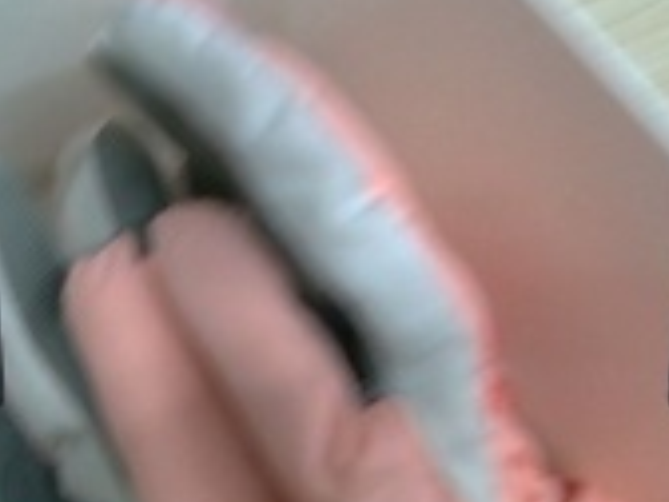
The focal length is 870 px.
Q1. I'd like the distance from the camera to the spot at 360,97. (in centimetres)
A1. approximately 23 centimetres

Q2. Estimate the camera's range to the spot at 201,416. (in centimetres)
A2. approximately 16 centimetres

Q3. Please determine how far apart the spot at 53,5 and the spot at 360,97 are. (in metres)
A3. approximately 0.08 metres

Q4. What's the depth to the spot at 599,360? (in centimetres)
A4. approximately 20 centimetres

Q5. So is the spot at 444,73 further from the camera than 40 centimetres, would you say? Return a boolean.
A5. false

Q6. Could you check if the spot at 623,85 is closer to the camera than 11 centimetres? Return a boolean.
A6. false

